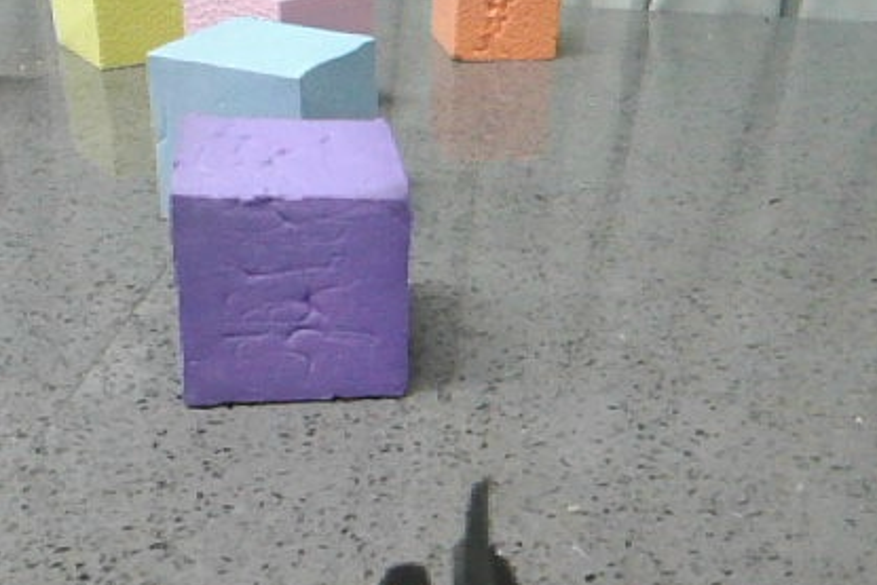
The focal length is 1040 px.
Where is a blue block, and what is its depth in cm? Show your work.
Location: (248, 68)
Opposite edges: (154, 132), (370, 36)
Apparent size = sqrt((370 - 154)**2 + (132 - 36)**2) = 236 px
Physical size ~ 8.4 cm
Depth = focal length * physical size / apparent size = 1040 * 8.4 / 236 = 37.0 cm
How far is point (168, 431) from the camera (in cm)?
26.3
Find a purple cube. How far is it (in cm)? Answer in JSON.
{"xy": [290, 210], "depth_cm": 25.0}
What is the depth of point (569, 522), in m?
0.238
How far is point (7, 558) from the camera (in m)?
0.222
